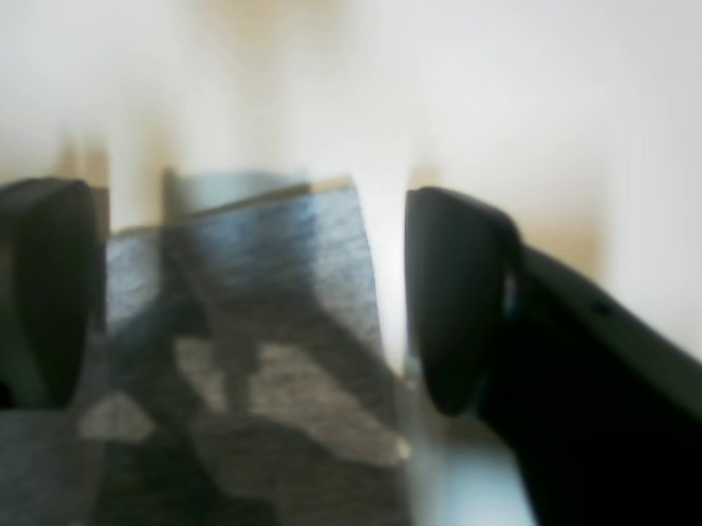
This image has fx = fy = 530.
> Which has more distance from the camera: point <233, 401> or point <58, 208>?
point <233, 401>
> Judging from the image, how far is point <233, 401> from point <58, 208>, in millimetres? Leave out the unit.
64
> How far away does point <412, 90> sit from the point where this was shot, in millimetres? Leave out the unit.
121
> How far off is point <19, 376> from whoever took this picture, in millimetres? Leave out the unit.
71
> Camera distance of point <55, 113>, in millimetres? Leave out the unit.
120
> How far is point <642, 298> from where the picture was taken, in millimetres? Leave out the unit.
125
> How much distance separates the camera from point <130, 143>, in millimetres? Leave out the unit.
121
